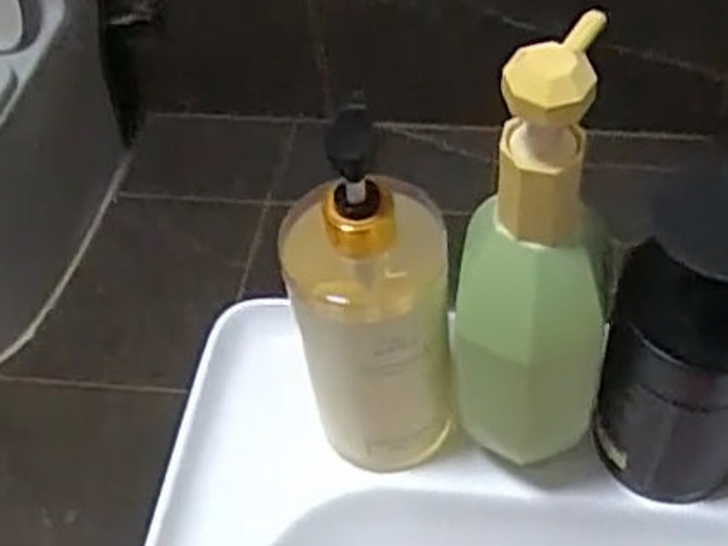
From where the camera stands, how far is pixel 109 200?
1782 mm

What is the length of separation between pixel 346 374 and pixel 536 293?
0.121m

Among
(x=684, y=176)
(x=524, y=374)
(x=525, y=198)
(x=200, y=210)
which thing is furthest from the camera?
(x=200, y=210)

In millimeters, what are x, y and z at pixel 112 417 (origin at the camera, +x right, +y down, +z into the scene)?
(-419, 243, 1683)

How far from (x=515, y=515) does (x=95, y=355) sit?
1265 millimetres

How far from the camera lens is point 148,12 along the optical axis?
6.153ft

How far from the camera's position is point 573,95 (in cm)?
33.1

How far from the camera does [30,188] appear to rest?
67.53 inches

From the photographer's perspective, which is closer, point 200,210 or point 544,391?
point 544,391

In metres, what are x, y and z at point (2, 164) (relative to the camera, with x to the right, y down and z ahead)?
(-0.597, -0.181, 1.681)

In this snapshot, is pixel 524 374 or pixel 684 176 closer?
pixel 524 374

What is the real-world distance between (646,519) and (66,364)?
52.13 inches

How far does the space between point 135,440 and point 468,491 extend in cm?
125.4

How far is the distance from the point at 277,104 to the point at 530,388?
155.6cm

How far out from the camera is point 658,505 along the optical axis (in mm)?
524

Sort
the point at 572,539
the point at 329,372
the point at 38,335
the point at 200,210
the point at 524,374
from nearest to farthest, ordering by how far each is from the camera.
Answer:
the point at 524,374 → the point at 329,372 → the point at 572,539 → the point at 38,335 → the point at 200,210

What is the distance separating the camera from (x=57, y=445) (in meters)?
1.697

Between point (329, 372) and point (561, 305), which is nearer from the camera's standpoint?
point (561, 305)

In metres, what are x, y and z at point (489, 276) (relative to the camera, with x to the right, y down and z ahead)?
(0.055, 0.002, 0.417)

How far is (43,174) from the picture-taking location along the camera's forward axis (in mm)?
1719

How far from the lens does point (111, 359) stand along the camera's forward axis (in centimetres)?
169.8

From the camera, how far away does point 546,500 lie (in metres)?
0.543

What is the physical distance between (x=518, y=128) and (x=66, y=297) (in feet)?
4.880
